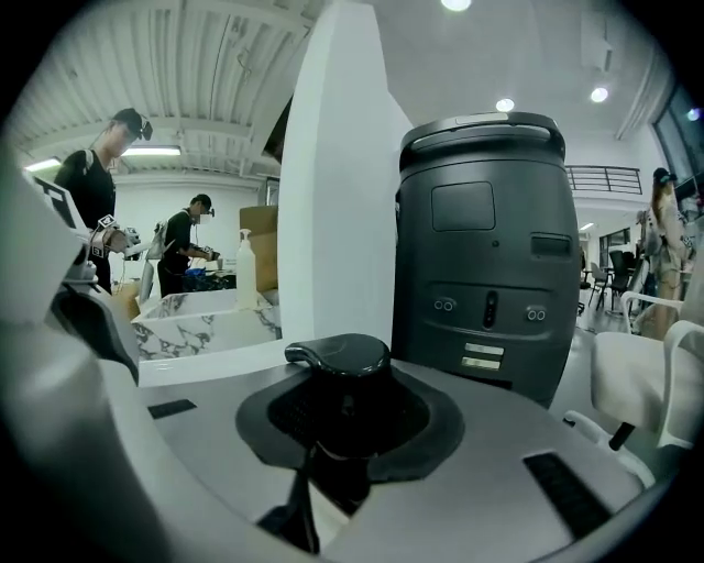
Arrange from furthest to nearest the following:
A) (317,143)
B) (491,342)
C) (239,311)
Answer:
(239,311)
(491,342)
(317,143)

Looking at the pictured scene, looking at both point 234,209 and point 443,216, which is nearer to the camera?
point 443,216

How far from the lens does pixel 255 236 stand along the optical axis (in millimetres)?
1283

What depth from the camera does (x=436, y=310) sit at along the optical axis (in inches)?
16.20

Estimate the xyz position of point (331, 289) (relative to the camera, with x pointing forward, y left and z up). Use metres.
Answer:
(0.314, 0.039, -0.024)

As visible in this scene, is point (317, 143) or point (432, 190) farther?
point (432, 190)

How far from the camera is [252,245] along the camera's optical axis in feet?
4.196

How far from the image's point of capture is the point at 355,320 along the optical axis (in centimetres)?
36.4

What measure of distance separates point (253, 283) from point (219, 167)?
4068mm

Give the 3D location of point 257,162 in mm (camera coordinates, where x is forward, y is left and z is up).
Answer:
(2467, 1737, 2118)

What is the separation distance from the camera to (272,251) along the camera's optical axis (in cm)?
136.7

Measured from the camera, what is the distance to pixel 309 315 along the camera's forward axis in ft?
0.991

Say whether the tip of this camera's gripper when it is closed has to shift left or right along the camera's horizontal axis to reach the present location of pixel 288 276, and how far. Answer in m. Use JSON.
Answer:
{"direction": "left", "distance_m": 0.145}

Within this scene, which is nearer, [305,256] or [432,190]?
[305,256]

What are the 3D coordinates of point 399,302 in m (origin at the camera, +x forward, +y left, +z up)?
(0.486, -0.143, -0.078)

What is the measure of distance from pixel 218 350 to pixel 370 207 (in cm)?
61.4

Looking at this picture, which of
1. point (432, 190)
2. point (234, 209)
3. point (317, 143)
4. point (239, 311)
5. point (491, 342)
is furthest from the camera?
point (234, 209)

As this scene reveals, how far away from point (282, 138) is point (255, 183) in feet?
4.763

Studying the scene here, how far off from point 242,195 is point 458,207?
4014 millimetres

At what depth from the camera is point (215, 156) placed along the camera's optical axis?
2.306 m

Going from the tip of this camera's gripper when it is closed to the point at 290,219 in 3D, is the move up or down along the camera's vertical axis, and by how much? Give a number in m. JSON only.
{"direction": "up", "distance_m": 0.186}

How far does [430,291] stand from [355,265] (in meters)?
0.223

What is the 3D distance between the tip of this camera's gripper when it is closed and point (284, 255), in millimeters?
355

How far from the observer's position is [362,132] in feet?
1.097

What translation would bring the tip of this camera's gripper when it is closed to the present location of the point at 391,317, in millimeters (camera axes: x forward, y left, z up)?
(351, -117, -61)

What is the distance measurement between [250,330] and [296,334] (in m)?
0.255

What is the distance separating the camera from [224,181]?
9.009ft
